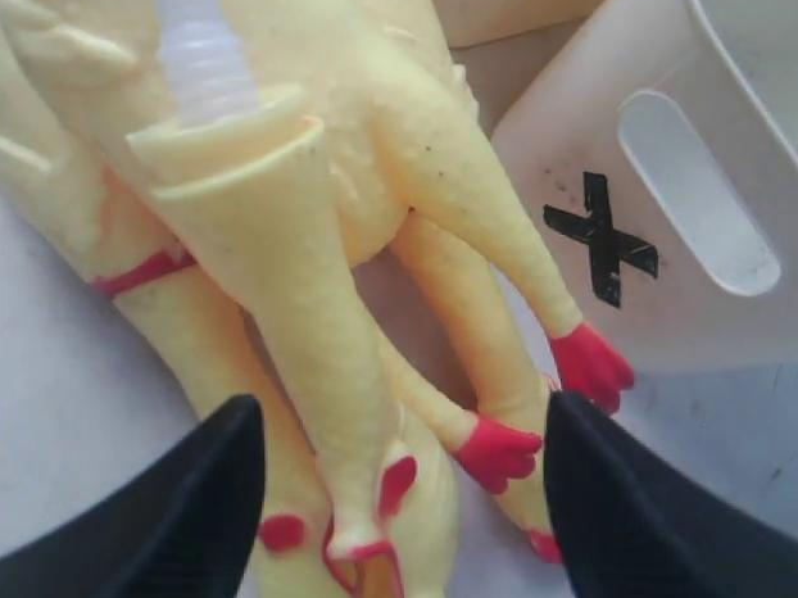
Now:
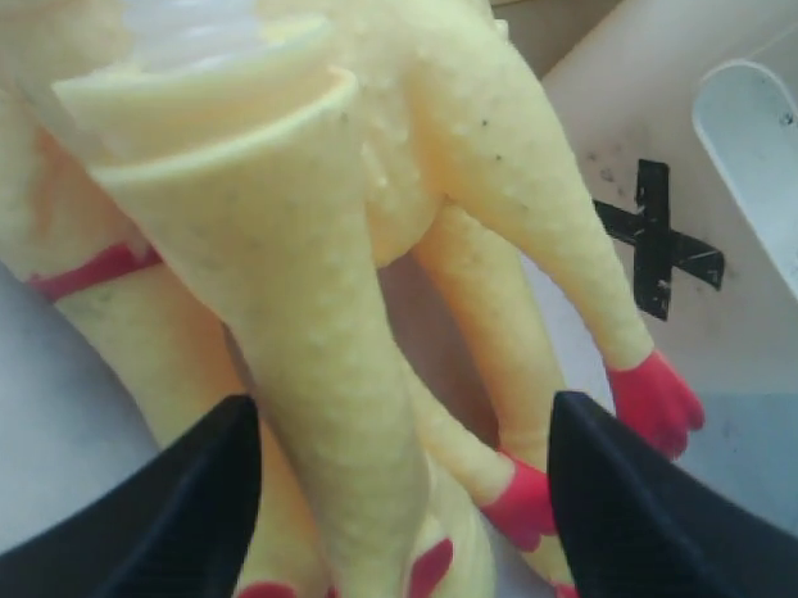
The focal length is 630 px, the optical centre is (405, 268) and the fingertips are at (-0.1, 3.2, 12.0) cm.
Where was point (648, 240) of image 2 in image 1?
[598, 239]
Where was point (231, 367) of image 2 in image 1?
[247, 344]
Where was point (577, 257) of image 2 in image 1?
[511, 247]
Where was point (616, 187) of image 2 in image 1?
[568, 196]
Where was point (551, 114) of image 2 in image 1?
[483, 141]
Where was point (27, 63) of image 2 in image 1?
[100, 120]
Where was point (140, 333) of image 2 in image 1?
[178, 320]
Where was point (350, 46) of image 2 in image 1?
[325, 100]
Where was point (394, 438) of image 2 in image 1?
[362, 375]
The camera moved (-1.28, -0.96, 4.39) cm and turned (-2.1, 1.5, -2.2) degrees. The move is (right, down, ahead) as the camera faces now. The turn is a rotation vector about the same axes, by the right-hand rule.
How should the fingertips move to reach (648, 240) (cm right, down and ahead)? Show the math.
Same point in image 1: (598, 239)
Lens distortion: small
Without the rotation = (598, 239) rotated by (2.1, -1.5, 2.2) degrees = (582, 223)
Disparity in x = 582 - 648 = -66 px
Pixels from centre = 582 - 405 = 177 px
Depth = (focal length * move right - pixels from centre * move ahead) / disparity = (630 * (-1.28) - 177 * 4.39) / (-66) = (-806.4 - 777.03) / (-66) = -1583.43 / (-66) = 24.0 cm
Right of the camera = (x - centre x) * depth / focal length = (648 - 405) * 24.0 / 630 = 9.3 cm
Down from the camera = (y - centre y) * depth / focal length = (240 - 268) * 24.0 / 630 = -1.1 cm
Offset = (right, down, depth) - fingertips = (9.3, -1.1, 24.0) - (-0.1, 3.2, 12.0) = (9.4, -4.3, 12.0) cm
Would closing now pinch that exact spot? no
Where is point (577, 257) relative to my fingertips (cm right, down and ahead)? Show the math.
Same point in image 1: (511, 247)
Lens distortion: small
Without the rotation = (511, 247) rotated by (2.1, -1.5, 2.2) degrees = (495, 228)
Disparity in x = 495 - 577 = -82 px
Pixels from centre = 495 - 405 = 90 px
Depth = (focal length * move right - pixels from centre * move ahead) / disparity = (630 * (-1.28) - 90 * 4.39) / (-82) = (-806.4 - 395.1) / (-82) = -1201.5 / (-82) = 14.7 cm
Right of the camera = (x - centre x) * depth / focal length = (577 - 405) * 14.7 / 630 = 4.0 cm
Down from the camera = (y - centre y) * depth / focal length = (257 - 268) * 14.7 / 630 = -0.3 cm
Offset = (right, down, depth) - fingertips = (4.0, -0.3, 14.7) - (-0.1, 3.2, 12.0) = (4.1, -3.5, 2.7) cm
Would closing now pinch that exact spot? no
